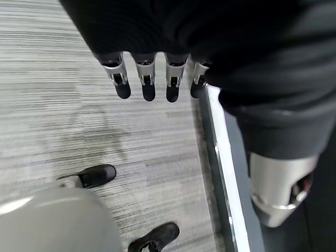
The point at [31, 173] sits 49cm from the camera.
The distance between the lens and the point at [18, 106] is 51cm.
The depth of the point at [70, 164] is 53cm.
